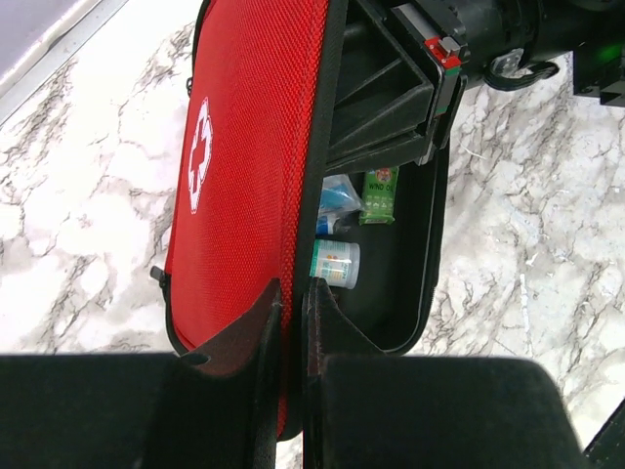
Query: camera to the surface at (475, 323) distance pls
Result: 0.414 m
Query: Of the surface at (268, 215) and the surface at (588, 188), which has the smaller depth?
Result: the surface at (268, 215)
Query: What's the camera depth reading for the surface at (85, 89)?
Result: 0.412 m
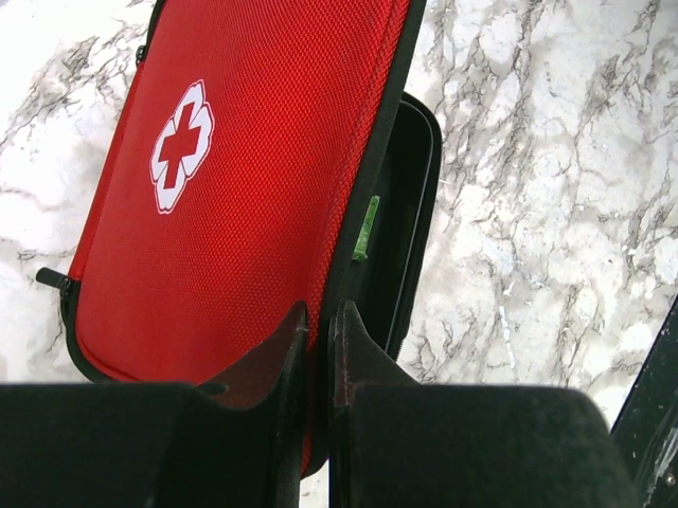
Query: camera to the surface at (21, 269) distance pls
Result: 0.335 m
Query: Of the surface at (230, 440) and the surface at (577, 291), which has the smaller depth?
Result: the surface at (230, 440)
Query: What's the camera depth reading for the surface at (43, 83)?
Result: 0.356 m
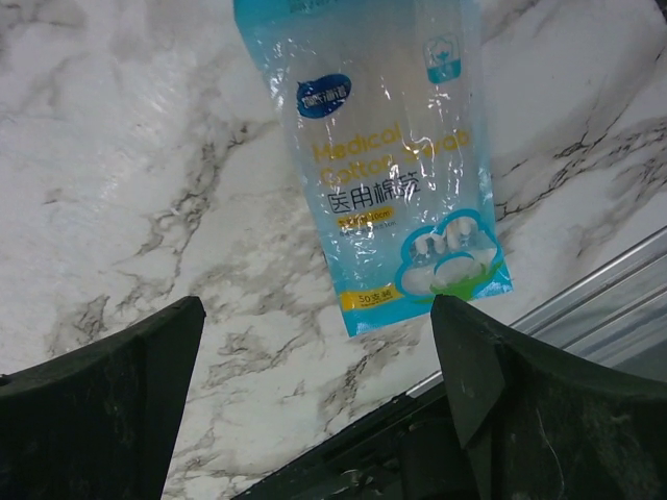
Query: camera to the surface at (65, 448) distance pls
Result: 0.071 m
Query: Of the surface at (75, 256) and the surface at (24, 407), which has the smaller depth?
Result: the surface at (24, 407)
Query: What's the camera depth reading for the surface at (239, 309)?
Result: 0.255 m
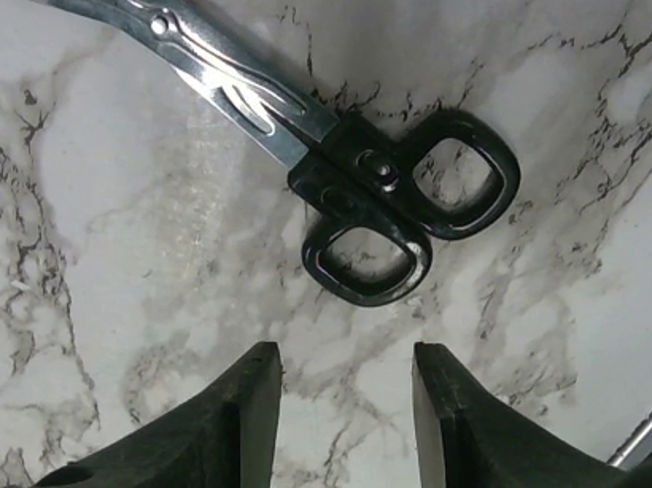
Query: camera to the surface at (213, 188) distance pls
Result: 0.166 m
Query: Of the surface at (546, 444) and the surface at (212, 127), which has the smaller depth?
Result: the surface at (546, 444)
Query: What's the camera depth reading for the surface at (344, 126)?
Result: 0.150 m
